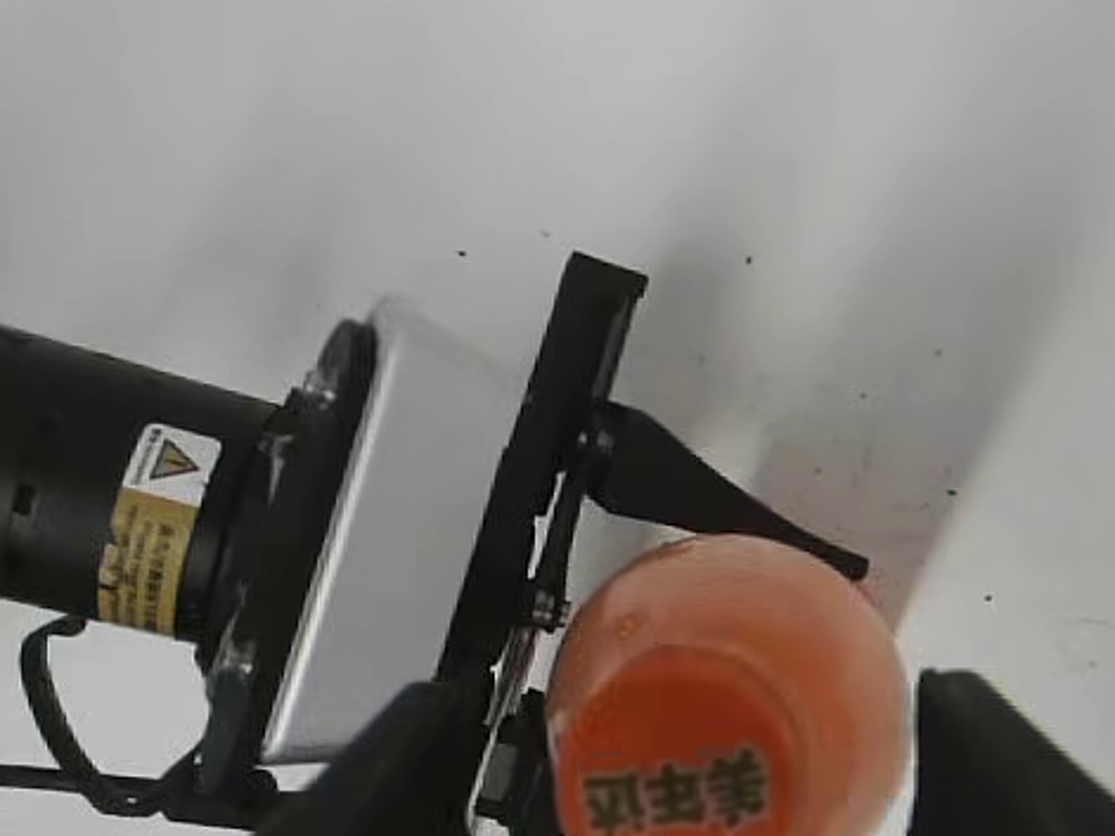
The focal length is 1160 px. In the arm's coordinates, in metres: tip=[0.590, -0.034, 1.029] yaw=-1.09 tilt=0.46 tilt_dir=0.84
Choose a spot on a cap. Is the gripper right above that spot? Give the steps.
Cap: pixel (673, 804)
Spot straight below the gripper: (703, 750)
Gap right in the image ≈ -0.004 m
Gap up in the image ≈ -0.006 m
Image right, in the arm's axes = (cos(yaw), sin(yaw)) = (cos(-1.09), sin(-1.09)) = (0.462, -0.887)
Image up, in the arm's axes = (-sin(yaw), cos(yaw)) = (0.887, 0.462)
Move = gap right * image right + gap up * image up = -0.004 * (0.462, -0.887) + (-0.006) * (0.887, 0.462) = (-0.007, 0.001) m
Target = tip + move = (0.590, -0.034) + (-0.007, 0.001) = (0.583, -0.033) m
Length of the move = sqrt((-0.007)^2 + 0.001^2) = 0.007 m
Lined up (within 0.02 m)? 0.007 < 0.02, so yes
